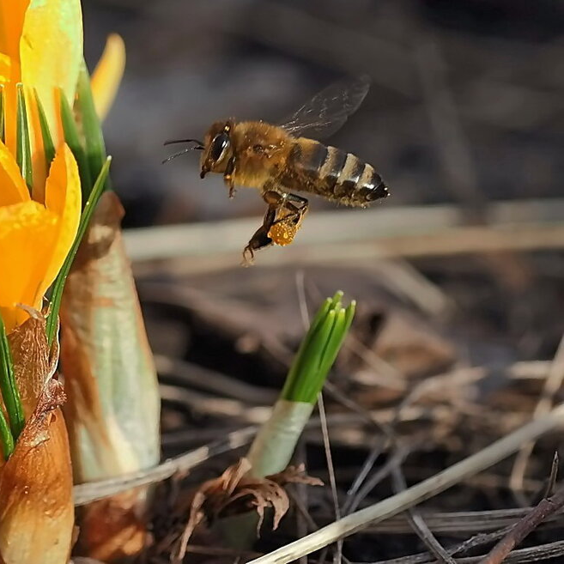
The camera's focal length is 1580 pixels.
camera-to-green leaf blade at [73, 251] distance:
5.0 in
physical length of the pointed green sprout at [294, 406]:
1.0 in
depth to the pointed green sprout at [294, 406]:
5.4 in
Euclidean distance the pointed green sprout at [294, 406] to the green leaf blade at [73, 251]:
1.0 in
